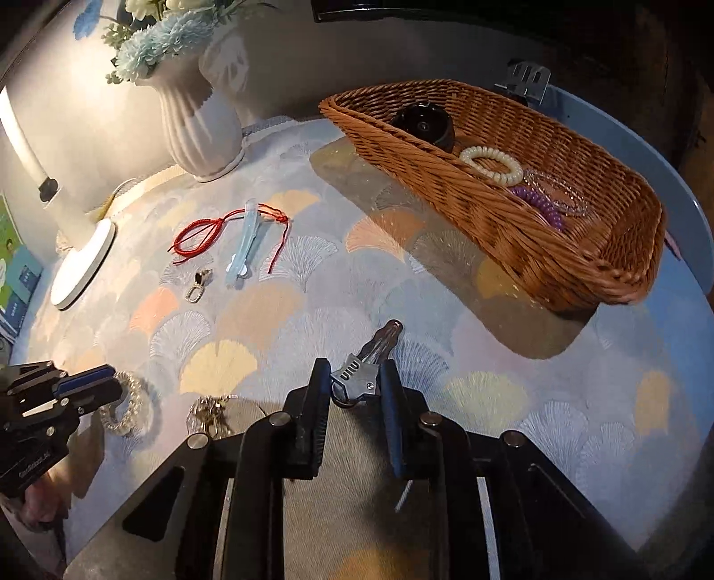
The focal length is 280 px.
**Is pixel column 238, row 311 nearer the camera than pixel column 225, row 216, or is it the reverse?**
Pixel column 238, row 311

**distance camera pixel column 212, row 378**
144mm

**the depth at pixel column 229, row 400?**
136mm

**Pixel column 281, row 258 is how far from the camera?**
189mm

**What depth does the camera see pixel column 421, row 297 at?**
157mm

